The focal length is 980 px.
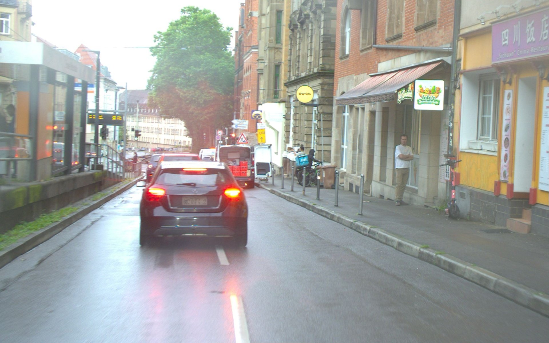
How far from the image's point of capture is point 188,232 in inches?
597

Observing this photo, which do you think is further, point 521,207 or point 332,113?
point 332,113

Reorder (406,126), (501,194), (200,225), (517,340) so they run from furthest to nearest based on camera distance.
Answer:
(406,126)
(501,194)
(200,225)
(517,340)

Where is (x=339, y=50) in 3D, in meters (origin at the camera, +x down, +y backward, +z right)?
(-5.15, -43.24, 2.95)

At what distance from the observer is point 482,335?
8.82 metres

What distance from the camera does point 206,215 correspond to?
1520 cm

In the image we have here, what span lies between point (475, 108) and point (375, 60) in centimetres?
1198

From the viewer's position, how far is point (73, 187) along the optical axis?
22924 mm

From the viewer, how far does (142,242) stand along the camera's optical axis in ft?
49.6

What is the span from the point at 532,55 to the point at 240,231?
5935mm

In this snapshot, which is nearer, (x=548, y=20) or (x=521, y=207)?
(x=548, y=20)

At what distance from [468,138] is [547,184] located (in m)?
4.95

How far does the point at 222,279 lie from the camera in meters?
12.3

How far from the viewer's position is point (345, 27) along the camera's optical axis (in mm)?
39898

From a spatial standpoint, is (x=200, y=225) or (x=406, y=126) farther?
(x=406, y=126)

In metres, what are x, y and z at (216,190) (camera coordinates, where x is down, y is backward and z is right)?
(0.34, -15.23, -0.87)

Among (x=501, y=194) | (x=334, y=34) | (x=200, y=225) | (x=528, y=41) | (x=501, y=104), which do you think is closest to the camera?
(x=200, y=225)

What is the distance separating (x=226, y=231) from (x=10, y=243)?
10.6 feet

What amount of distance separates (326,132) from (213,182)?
93.6 feet

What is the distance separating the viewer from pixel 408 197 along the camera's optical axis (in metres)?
25.8

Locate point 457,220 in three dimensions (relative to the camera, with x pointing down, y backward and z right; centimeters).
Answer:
(111, -2106, 398)

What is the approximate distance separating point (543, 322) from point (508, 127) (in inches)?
369

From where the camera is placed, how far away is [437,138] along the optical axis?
24232 mm
